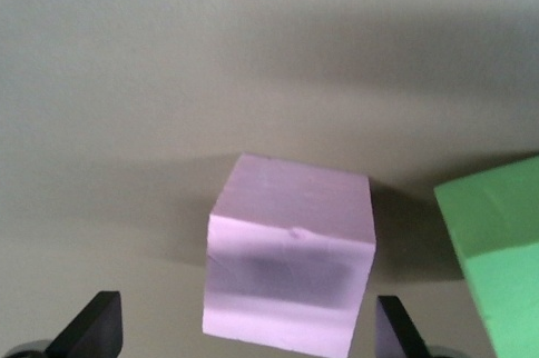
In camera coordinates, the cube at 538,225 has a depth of 15.5 cm.
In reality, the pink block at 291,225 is 6.2 cm wide.
